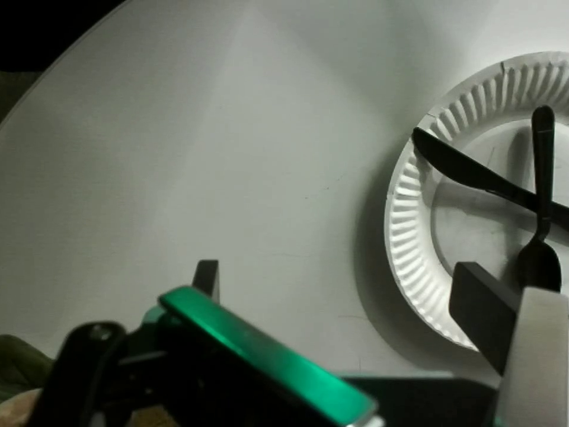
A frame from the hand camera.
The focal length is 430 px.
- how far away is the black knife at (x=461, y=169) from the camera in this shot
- About 32.5 cm from the camera.
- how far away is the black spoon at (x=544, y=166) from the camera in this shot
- About 32.6 cm from the camera.
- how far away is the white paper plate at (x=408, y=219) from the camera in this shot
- About 32.4 cm from the camera.
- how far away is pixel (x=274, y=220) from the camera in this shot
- About 33.1 cm from the camera.
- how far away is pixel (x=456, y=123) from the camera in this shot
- About 32.7 cm from the camera.
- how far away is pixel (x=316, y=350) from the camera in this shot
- About 35.2 cm from the camera.
